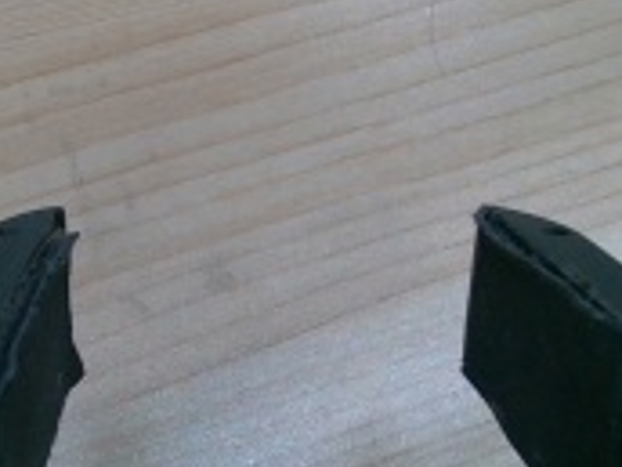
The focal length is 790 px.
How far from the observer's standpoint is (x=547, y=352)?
9.0cm

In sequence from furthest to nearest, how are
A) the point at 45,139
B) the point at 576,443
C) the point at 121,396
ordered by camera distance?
the point at 45,139
the point at 121,396
the point at 576,443

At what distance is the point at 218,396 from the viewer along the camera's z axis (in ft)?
0.445

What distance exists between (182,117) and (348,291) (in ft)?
0.169

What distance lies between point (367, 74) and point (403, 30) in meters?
0.016

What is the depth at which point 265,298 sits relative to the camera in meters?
0.146

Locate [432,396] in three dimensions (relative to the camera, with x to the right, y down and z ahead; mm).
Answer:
(20, 28, 140)

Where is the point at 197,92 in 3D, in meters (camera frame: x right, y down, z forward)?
(-0.025, -0.031, 0.168)

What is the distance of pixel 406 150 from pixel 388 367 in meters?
0.047

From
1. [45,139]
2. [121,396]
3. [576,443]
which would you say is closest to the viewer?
[576,443]

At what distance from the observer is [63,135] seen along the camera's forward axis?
0.523 ft

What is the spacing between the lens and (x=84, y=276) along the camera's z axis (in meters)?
0.144

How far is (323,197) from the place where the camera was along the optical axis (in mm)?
158

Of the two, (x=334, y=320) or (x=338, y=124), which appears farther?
(x=338, y=124)

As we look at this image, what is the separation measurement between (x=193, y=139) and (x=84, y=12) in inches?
1.77

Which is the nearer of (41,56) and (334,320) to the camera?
(334,320)

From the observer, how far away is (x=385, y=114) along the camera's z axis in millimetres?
170

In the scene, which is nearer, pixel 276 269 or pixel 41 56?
pixel 276 269

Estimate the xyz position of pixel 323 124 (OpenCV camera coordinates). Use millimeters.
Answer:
(2, -23, 167)

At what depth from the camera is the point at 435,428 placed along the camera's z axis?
0.452 ft

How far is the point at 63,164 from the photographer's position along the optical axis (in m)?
0.156

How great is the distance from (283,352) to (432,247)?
3.6 cm
